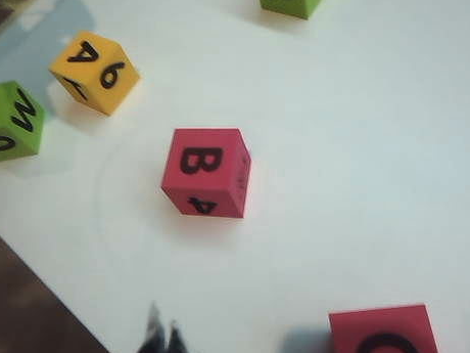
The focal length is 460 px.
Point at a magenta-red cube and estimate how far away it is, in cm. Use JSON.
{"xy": [208, 160], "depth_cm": 33.0}
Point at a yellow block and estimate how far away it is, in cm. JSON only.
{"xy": [93, 68], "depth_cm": 41.0}
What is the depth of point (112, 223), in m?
0.385
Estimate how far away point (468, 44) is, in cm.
37.8
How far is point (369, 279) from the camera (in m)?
0.309
